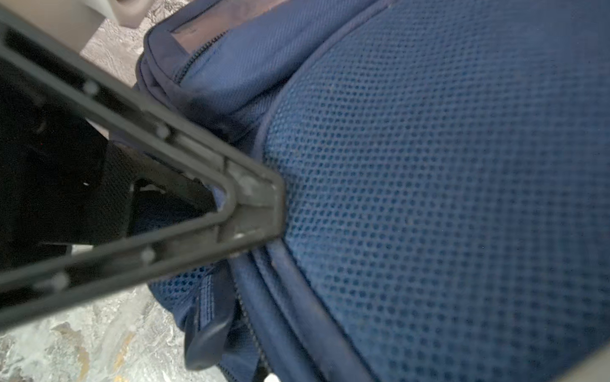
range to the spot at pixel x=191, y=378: 16.5 centimetres
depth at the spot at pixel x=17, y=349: 18.3 centimetres
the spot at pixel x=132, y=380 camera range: 16.8 centimetres
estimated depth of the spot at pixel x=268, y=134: 8.6 centimetres
